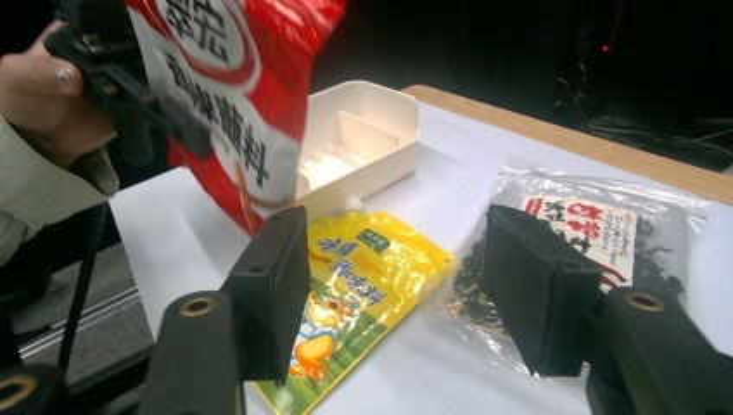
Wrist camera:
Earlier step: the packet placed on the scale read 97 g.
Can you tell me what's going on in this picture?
Dark gripper jaws reach over a white-topped table with packaged goods and a cream-colored container, while a hand at the left holds a dark device beside a raised red and white packet.

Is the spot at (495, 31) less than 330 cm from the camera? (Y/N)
Y

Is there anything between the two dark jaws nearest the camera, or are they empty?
They look empty.

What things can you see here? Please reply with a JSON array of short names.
["gripper jaws", "red and white packet", "yellow pouch", "clear bag with dark dried contents", "cream-colored container", "table", "hand", "dark handheld device", "cables"]

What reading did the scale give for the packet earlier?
97 g

